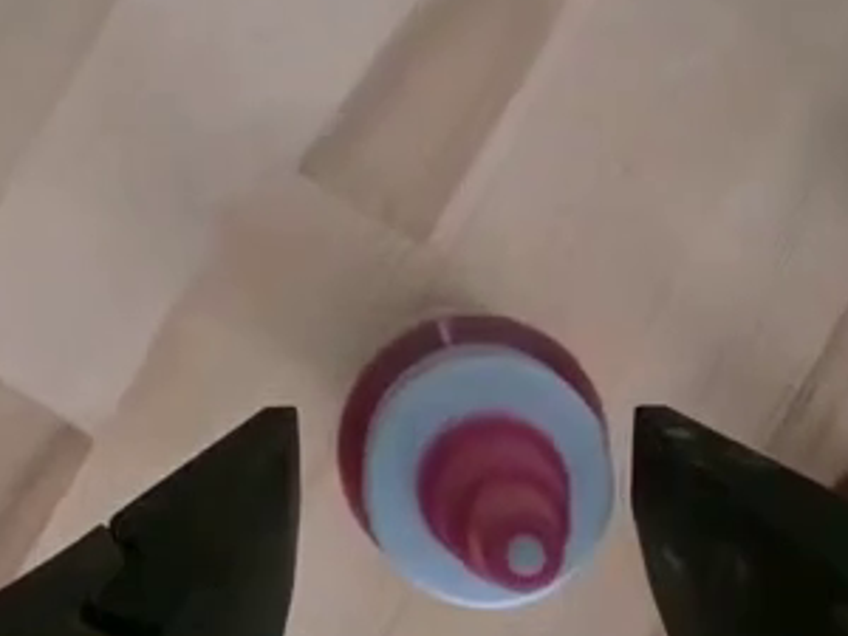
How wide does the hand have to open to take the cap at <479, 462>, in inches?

0.6 inches

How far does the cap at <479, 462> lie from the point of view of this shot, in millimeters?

90 millimeters

